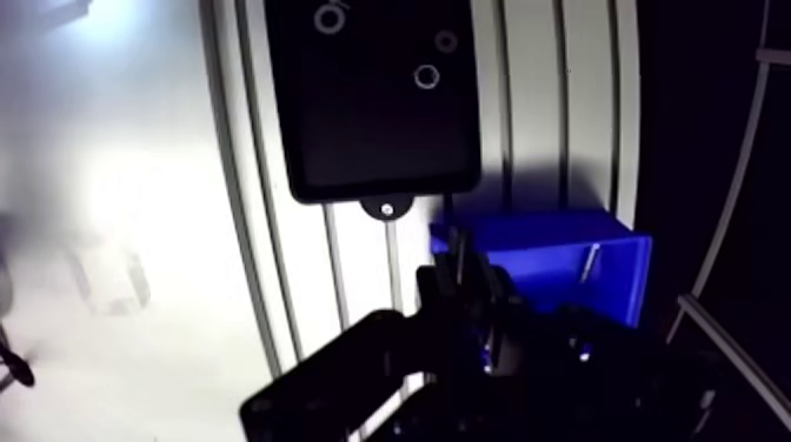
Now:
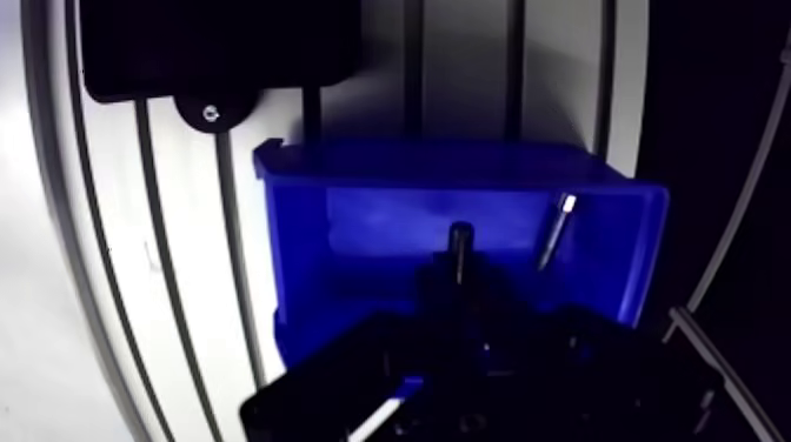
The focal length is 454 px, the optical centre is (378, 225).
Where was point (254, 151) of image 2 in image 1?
[430, 233]
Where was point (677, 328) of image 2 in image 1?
[685, 313]
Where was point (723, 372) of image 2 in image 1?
[728, 348]
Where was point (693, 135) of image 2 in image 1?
[683, 141]
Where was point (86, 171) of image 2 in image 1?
[274, 245]
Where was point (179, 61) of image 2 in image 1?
[362, 176]
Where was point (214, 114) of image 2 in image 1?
[390, 209]
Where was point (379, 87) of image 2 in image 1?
[488, 187]
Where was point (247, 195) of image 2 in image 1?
[405, 256]
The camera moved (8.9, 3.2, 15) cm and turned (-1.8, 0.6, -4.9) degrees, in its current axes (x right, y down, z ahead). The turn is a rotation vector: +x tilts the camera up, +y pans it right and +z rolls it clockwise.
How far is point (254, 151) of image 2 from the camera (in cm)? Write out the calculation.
In image 1: (430, 233)
Lens distortion: small
With the camera's turn undone = (430, 233) rotated by (1.8, -0.6, 4.9) degrees = (425, 223)
Parallax in x = 425 - 254 = 171 px
Pixels from centre = 425 - 378 = 47 px
Depth = (focal length * move right - pixels from centre * move ahead) / parallax = (454 * 8.9 - 47 * 15) / 171 = (4040.6 - 705) / 171 = 3335.6 / 171 = 19.5 cm
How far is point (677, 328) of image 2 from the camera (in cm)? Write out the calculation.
In image 1: (685, 313)
Lens distortion: too large to triangulate
Depth by eye ≈ 131.1 cm
